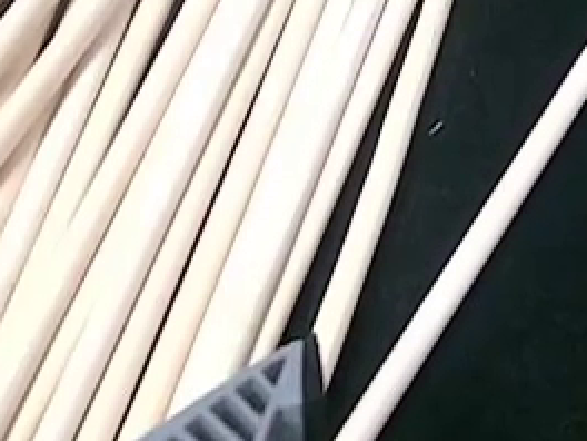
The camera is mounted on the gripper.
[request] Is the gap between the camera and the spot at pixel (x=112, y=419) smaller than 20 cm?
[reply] yes
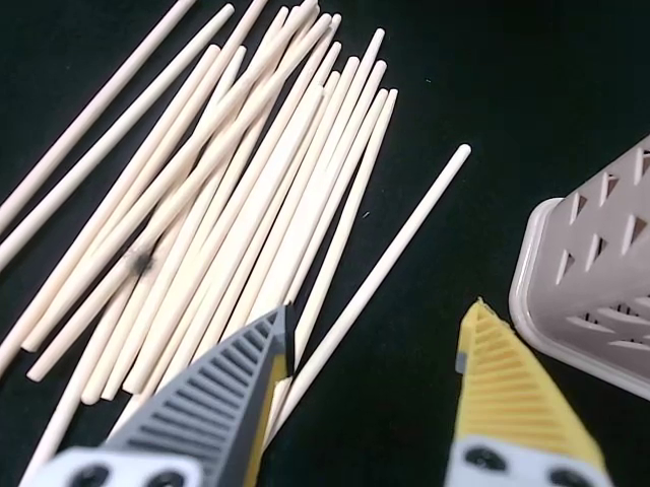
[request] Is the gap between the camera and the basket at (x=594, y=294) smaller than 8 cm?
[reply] no
